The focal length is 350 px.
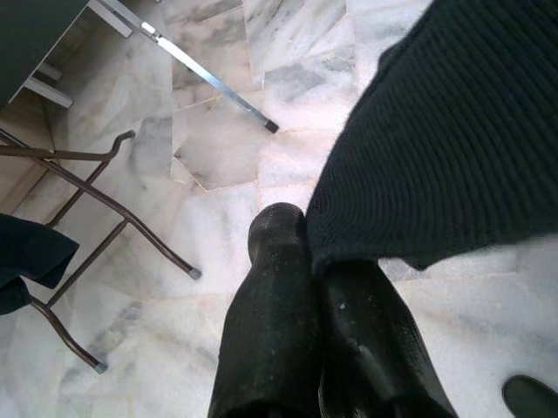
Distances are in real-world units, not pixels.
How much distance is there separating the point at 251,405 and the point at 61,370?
1299 mm

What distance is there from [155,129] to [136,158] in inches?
4.47

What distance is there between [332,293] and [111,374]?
111.8 centimetres

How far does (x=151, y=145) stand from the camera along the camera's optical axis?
1.122 m

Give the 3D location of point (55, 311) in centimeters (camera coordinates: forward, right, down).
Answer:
(114.8, -73.4, 33.1)

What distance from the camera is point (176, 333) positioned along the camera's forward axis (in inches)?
35.25

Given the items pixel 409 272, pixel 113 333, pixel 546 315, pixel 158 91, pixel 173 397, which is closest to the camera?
pixel 546 315

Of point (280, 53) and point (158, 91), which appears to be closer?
point (280, 53)

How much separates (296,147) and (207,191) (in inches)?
10.88

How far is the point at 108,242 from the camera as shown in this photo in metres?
0.884

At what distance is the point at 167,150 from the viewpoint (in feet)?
3.529

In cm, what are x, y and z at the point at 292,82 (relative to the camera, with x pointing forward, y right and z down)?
(91.9, 4.0, -34.1)

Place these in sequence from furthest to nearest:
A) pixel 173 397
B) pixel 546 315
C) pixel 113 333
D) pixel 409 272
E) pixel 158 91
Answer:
pixel 158 91, pixel 113 333, pixel 173 397, pixel 409 272, pixel 546 315

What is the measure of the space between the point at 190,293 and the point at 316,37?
2.469ft

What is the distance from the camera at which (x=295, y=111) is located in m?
0.890

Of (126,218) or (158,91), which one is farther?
(158,91)

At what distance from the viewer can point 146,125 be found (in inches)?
45.73

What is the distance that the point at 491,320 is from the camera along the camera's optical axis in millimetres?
595

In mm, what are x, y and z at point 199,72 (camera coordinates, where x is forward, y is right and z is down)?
(819, -184, -327)

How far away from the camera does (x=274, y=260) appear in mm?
67

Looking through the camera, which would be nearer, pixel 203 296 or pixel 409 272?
pixel 409 272

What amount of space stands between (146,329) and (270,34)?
0.906 metres

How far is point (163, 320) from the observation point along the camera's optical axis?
926 mm
